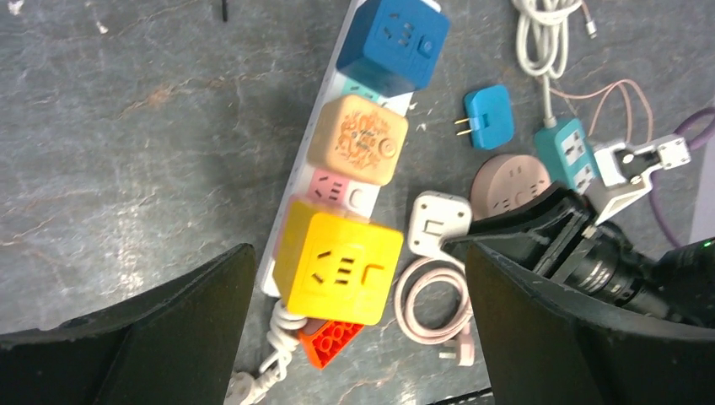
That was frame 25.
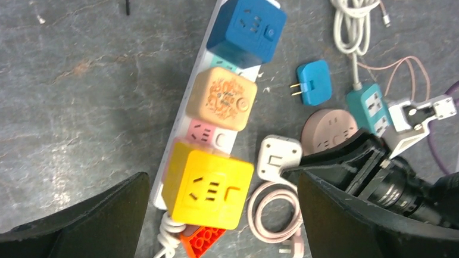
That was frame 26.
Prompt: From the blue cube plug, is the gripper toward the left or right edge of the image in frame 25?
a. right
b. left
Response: b

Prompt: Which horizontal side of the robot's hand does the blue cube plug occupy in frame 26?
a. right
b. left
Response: a

